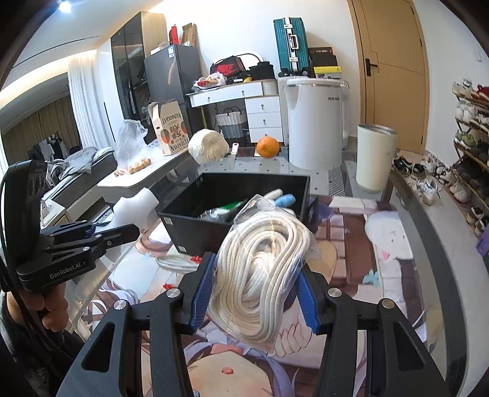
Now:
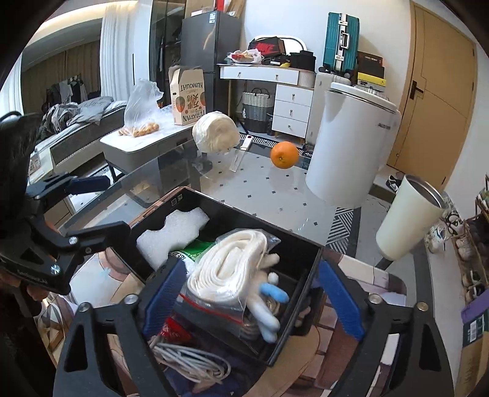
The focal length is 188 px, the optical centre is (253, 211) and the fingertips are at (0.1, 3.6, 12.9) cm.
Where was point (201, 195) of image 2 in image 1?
[218, 174]
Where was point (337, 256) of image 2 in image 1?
[329, 198]
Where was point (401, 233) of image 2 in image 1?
[372, 166]
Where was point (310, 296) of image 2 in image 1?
[310, 210]
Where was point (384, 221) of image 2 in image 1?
[357, 166]
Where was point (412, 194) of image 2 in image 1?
[366, 134]
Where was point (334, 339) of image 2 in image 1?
[347, 246]
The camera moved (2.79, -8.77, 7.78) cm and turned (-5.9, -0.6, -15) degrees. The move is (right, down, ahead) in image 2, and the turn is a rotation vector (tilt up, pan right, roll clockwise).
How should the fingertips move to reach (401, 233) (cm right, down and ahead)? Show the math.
In image 1: (372, 166)
Lens distortion: too large to triangulate
Depth ≈ 21.3 cm
Right of the camera ≈ 22.0 cm
Down from the camera ≈ 3.3 cm
Offset = (right, down, depth) - fingertips = (22.0, 3.3, 21.3) - (0.1, 3.6, 12.9) = (21.9, -0.3, 8.4) cm
Between the fingers? no
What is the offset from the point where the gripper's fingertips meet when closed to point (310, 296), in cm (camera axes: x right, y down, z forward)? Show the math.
In image 1: (310, 210)
Lens distortion: too large to triangulate
Depth ≈ 15.3 cm
Right of the camera ≈ 5.1 cm
Down from the camera ≈ 7.7 cm
Offset = (right, down, depth) - fingertips = (5.1, 7.7, 15.3) - (0.1, 3.6, 12.9) = (5.0, 4.1, 2.4) cm
Between the fingers? no
